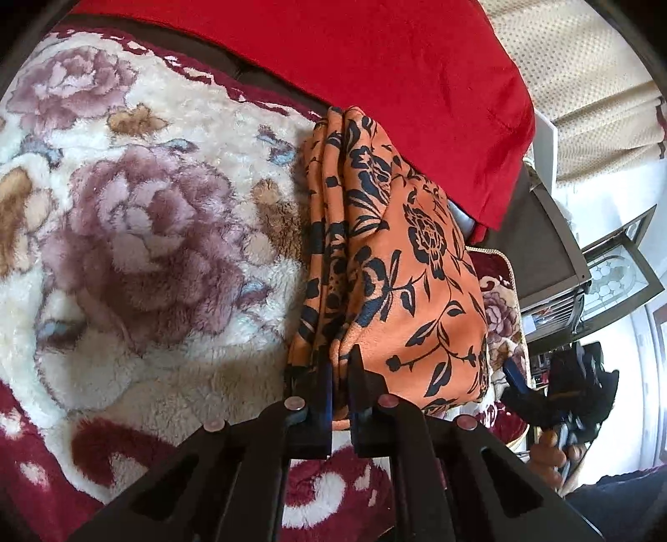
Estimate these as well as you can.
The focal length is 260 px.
What depth does the camera see point 418,146 at? I'd estimate 40.3 cm.
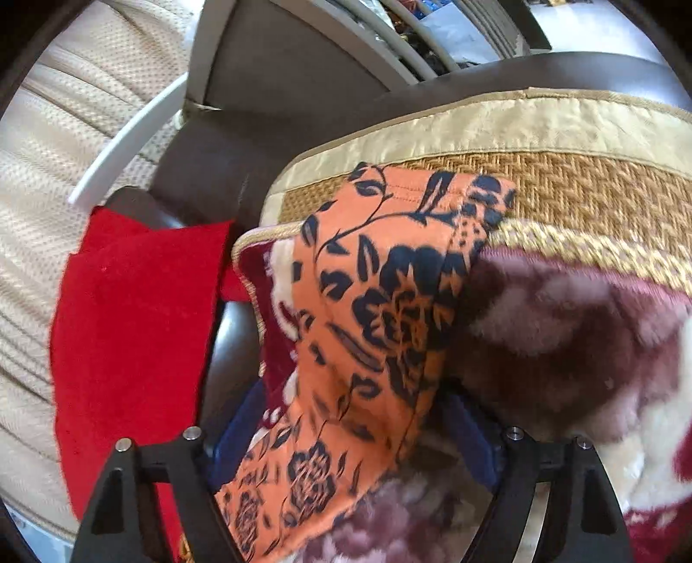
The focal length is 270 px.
What depth does the camera see point 206,398 at? I'd estimate 37.8 cm.
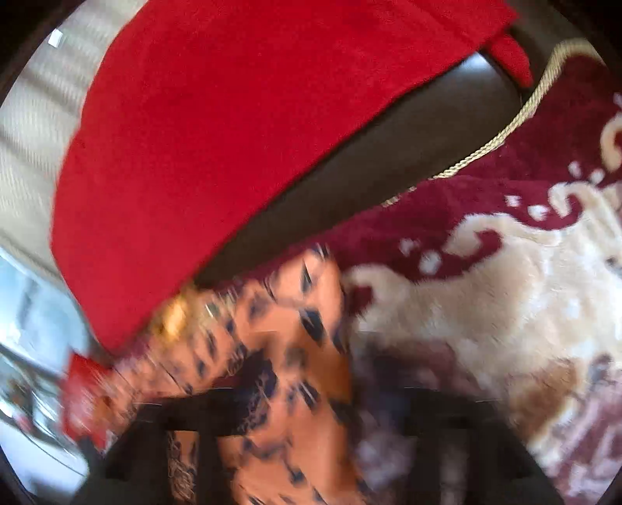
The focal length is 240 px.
What depth does the camera see point 495,336 at? I'd estimate 10.9 cm.
